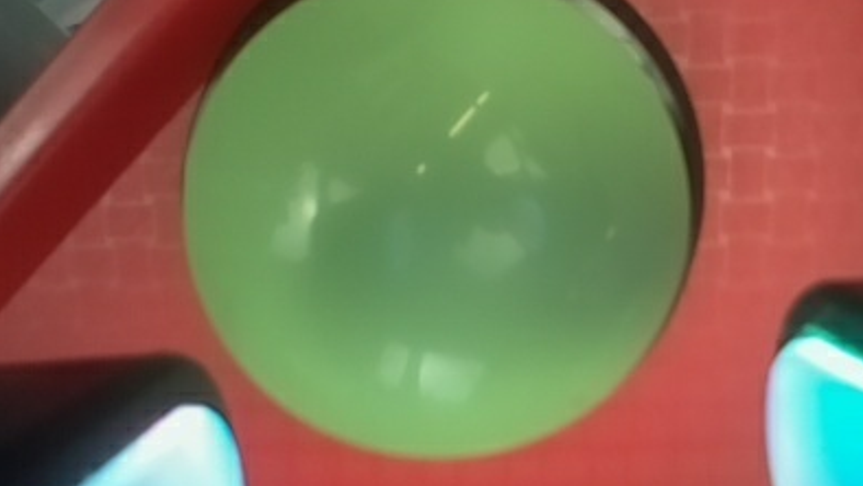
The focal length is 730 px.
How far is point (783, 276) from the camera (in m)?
0.135
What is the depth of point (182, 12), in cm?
11.4
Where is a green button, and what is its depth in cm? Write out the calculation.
Pixel: (439, 215)
Edge pixels: (185, 200), (697, 200)
Size in pixels = 697 - 185 = 512 px
Actual size: about 7.0 cm
Depth = focal length * actual size / size in pixels = 730 * 7.0 / 512 = 10.0 cm
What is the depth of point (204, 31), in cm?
11.9
